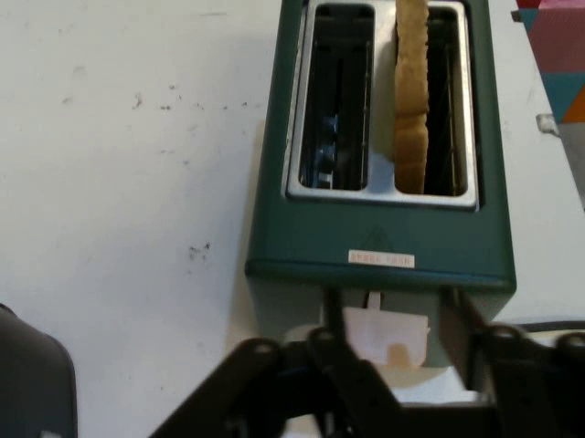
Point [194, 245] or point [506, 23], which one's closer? Point [194, 245]
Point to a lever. [386, 338]
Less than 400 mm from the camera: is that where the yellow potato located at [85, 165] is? Not in view
